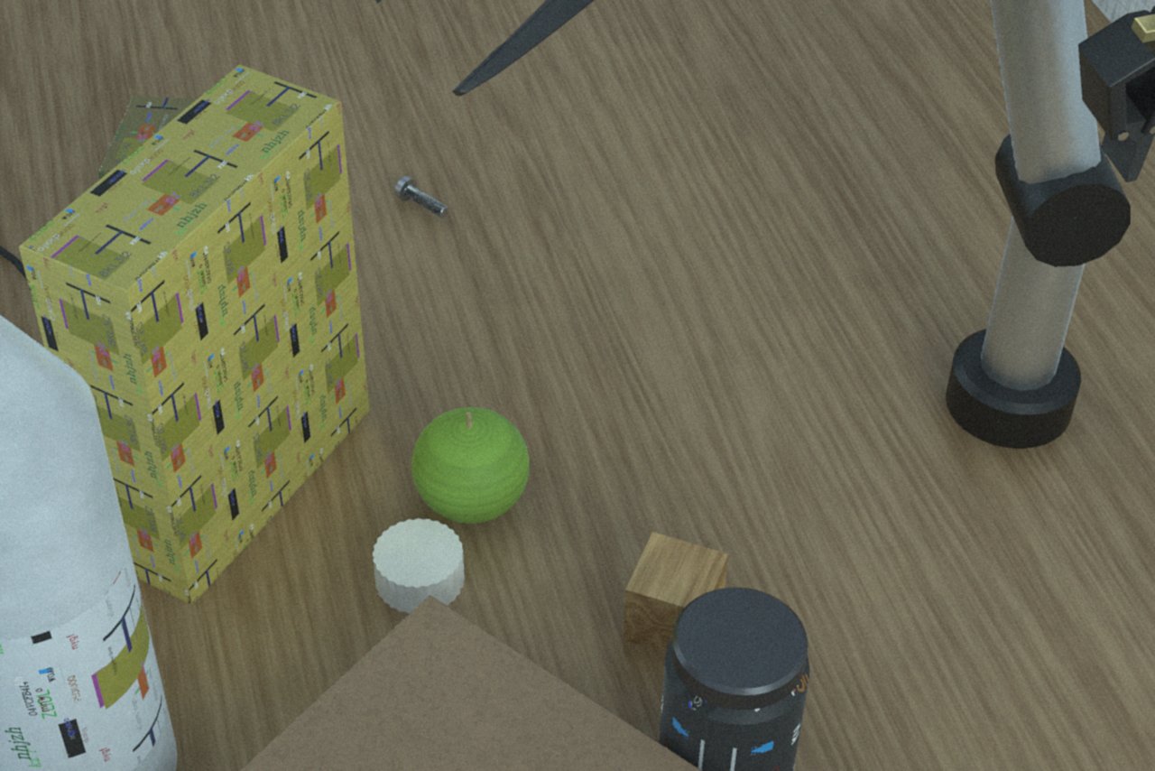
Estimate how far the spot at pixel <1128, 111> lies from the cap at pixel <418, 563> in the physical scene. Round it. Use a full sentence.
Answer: The segment joining the cap at pixel <418, 563> and the spot at pixel <1128, 111> has a length of 41 centimetres.
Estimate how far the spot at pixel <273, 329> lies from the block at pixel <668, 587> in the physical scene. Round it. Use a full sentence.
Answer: The segment joining the block at pixel <668, 587> and the spot at pixel <273, 329> has a length of 23 centimetres.
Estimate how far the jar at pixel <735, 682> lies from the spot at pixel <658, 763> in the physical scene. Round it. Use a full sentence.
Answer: The segment joining the spot at pixel <658, 763> and the jar at pixel <735, 682> has a length of 6 centimetres.
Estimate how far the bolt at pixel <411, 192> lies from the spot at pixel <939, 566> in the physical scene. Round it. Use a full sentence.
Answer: The segment joining the spot at pixel <939, 566> and the bolt at pixel <411, 192> has a length of 42 centimetres.
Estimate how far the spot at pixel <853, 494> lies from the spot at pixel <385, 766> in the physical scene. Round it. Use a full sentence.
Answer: The segment joining the spot at pixel <385, 766> and the spot at pixel <853, 494> has a length of 32 centimetres.
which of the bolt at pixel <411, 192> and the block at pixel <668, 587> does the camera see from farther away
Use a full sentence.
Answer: From the camera's viewpoint, the farther of the bolt at pixel <411, 192> and the block at pixel <668, 587> is the bolt.
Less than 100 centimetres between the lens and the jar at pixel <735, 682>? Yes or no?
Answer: Yes.
